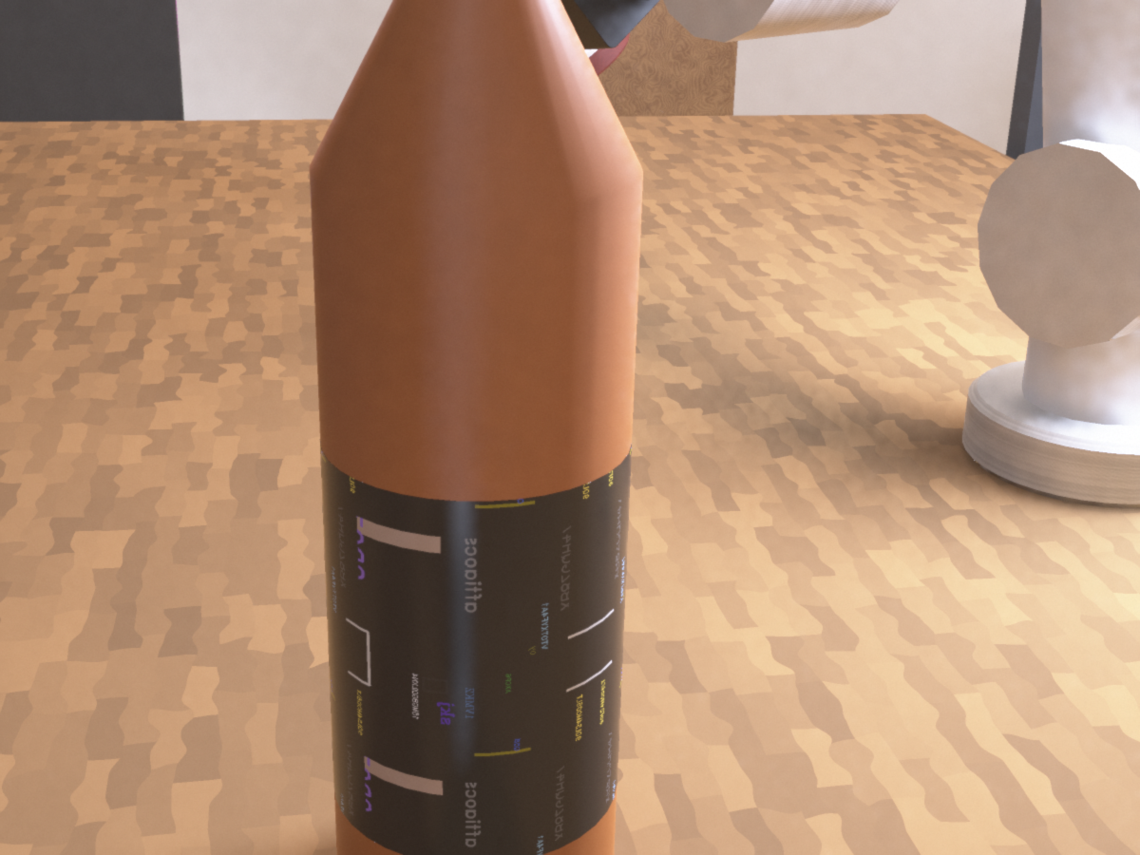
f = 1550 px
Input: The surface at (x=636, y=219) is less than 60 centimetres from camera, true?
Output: Yes
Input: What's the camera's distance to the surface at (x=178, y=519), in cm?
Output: That's 73.7 centimetres.
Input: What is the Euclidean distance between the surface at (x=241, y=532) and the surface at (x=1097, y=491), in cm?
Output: Looks like 41.9 centimetres.
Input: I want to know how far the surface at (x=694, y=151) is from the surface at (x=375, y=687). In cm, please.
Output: Somewhere around 116.1 centimetres.
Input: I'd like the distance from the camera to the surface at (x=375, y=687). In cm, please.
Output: The surface at (x=375, y=687) sits about 43.0 centimetres away.
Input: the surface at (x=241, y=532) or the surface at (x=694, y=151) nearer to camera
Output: Looks like the surface at (x=241, y=532).
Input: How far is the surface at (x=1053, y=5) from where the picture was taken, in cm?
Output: Roughly 74.7 centimetres.
